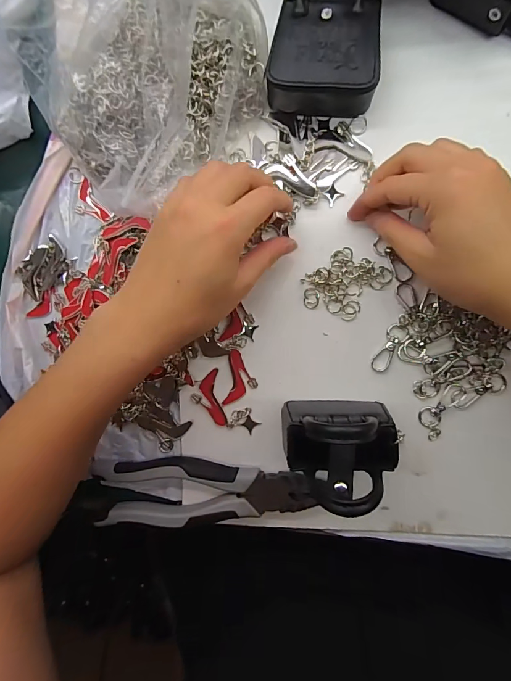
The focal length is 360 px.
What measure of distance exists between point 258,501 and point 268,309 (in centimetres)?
15.2

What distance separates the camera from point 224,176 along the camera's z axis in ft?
0.75

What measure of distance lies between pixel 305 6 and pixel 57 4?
0.688 feet

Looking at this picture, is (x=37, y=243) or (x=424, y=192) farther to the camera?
(x=37, y=243)

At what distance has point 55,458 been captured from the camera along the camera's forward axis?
0.738 feet

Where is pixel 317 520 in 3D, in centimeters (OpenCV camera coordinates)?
(5.1, 14.7, 29.1)

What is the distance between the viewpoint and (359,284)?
275mm

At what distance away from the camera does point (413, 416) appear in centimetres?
27.5

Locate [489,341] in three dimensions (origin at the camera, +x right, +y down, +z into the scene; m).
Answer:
(0.171, 0.001, 0.261)

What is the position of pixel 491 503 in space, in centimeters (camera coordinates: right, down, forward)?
(17.7, 12.3, 26.8)

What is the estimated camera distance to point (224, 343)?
0.29m

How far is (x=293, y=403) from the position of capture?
0.27m

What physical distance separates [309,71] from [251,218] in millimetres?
118

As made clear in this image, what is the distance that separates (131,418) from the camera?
0.30m

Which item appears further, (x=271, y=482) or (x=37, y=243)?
(x=37, y=243)

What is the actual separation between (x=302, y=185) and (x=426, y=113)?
106 millimetres

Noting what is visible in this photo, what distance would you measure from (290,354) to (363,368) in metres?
0.06

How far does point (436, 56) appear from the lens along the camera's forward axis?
265 millimetres

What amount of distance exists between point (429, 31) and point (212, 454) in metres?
0.37

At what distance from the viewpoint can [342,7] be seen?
0.790 feet

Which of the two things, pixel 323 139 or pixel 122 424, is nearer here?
pixel 323 139
